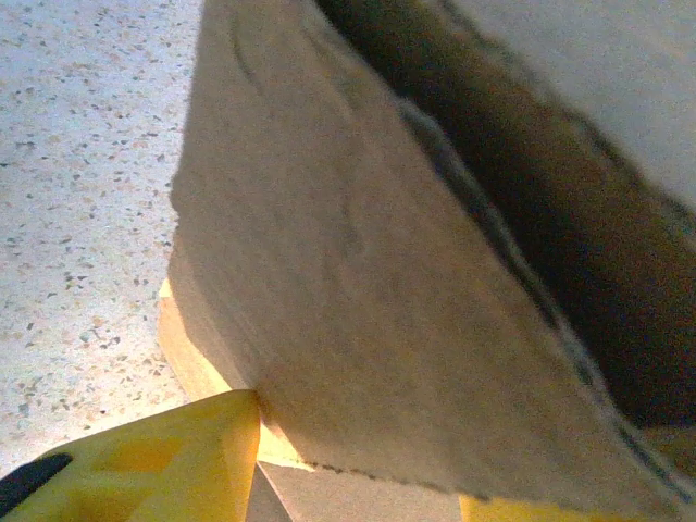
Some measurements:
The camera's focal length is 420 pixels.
* **camera distance point (x=90, y=425) minus point (x=300, y=387):** 7 centimetres
* **camera range to point (x=28, y=452):** 13 centimetres
* **point (x=171, y=393) range from camera:** 16 centimetres
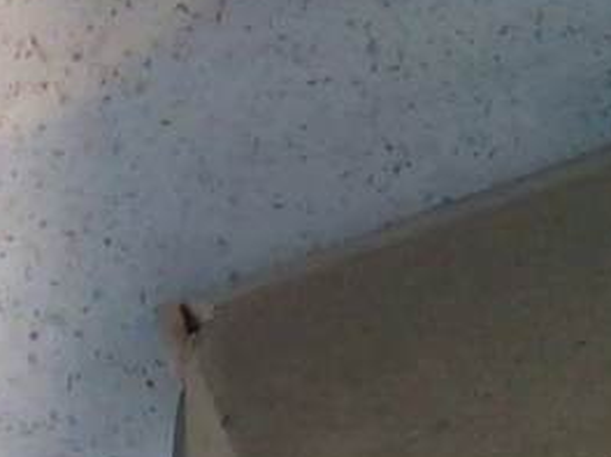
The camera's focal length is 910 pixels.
* **camera range to point (x=166, y=66):** 28 centimetres
* **point (x=10, y=349) range from camera:** 27 centimetres
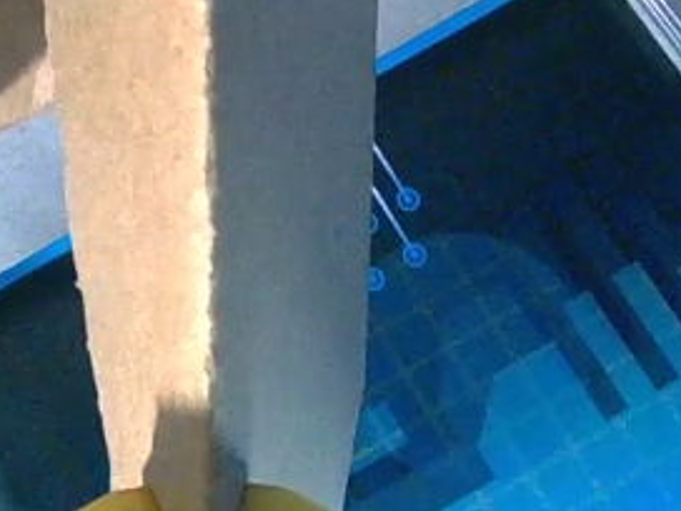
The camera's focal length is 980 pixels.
* **camera range to point (x=662, y=497):** 73 centimetres
* **point (x=499, y=219) range from camera:** 76 centimetres
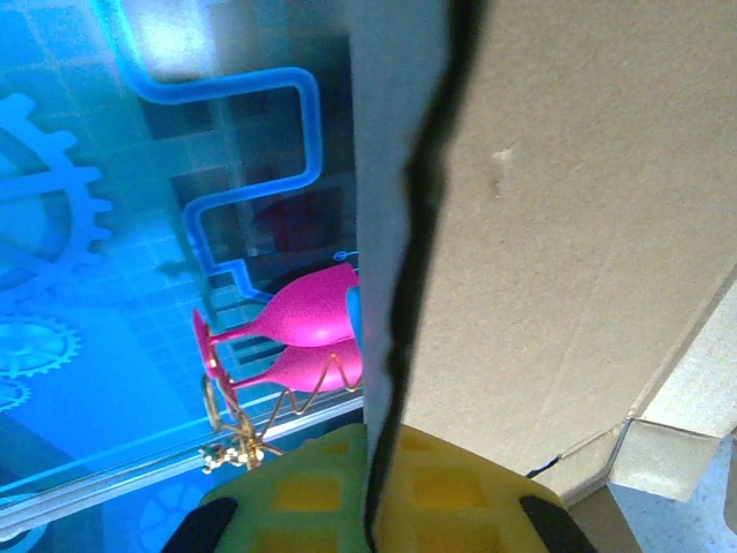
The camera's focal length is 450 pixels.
* **camera range to point (x=173, y=415):** 75 centimetres
* **point (x=82, y=521) range from camera:** 77 centimetres
